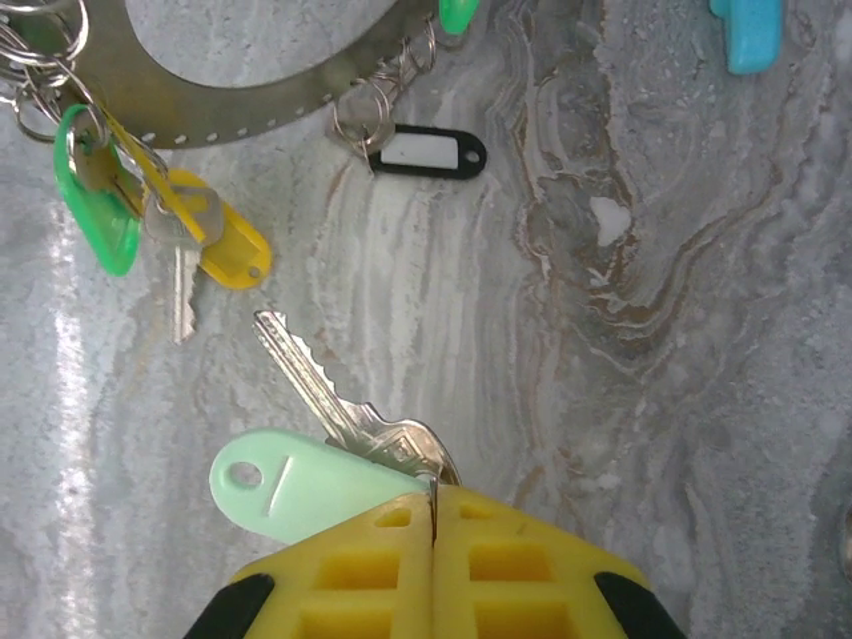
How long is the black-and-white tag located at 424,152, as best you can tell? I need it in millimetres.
41
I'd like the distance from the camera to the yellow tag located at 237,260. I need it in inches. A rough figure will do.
7
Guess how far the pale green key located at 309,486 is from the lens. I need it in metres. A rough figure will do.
0.09
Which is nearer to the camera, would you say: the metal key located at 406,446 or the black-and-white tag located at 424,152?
metal key
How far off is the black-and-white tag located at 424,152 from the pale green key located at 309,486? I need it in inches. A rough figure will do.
6
